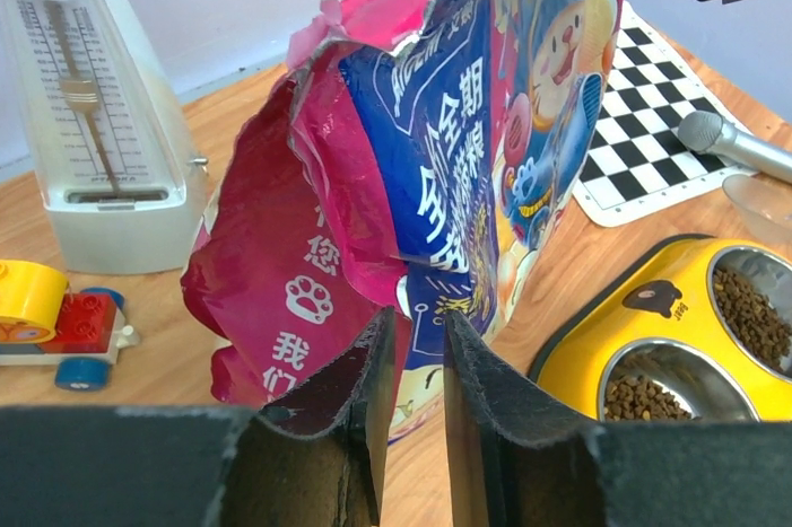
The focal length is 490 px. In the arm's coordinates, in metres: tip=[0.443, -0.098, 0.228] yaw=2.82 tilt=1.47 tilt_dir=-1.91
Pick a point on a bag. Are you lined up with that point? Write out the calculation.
Bag: pixel (392, 194)
Going straight down, the gripper lands at: (354, 457)
Error right in the image ≈ -0.015 m (as if seen from straight overhead; perspective puts the point's pixel right of the landing spot)
Error up in the image ≈ 0.012 m
Image right, in the arm's axes = (cos(yaw), sin(yaw)) = (cos(2.82), sin(2.82)) = (-0.949, 0.316)
Image up, in the arm's axes = (-sin(yaw), cos(yaw)) = (-0.316, -0.949)
Move = error right × image right + error up × image up = -0.015 × (-0.949, 0.316) + 0.012 × (-0.316, -0.949) = (0.010, -0.016) m
Target = tip + move = (0.443, -0.098) + (0.010, -0.016) = (0.453, -0.114) m
Distance to move = √(0.010² + (-0.016)²) = 0.019 m
Lined up (within 0.02 m)? 0.019 < 0.02, so yes
